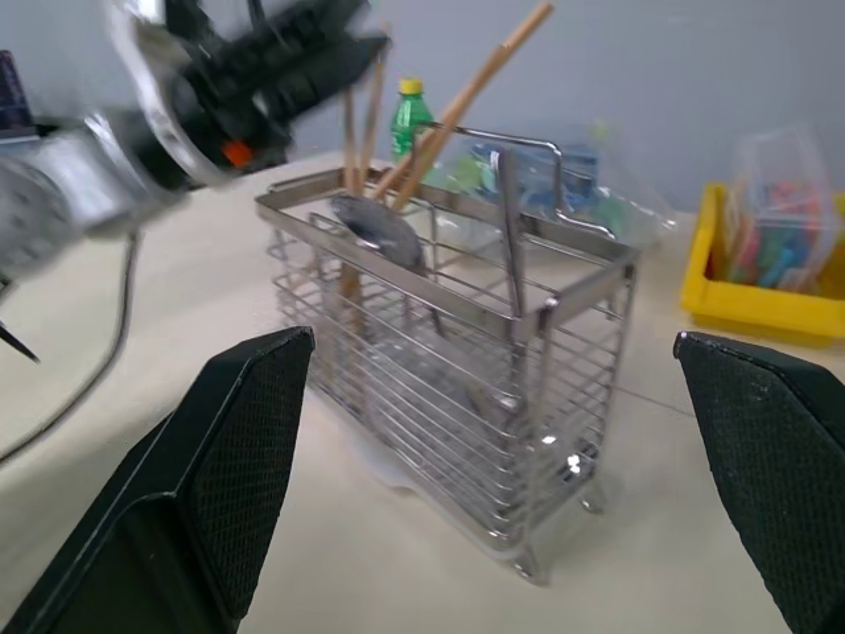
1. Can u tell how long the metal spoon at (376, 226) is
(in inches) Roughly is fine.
Roughly 2 in at its longest.
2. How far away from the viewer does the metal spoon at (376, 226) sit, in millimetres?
225 mm from the camera.
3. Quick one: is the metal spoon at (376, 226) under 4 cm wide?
yes
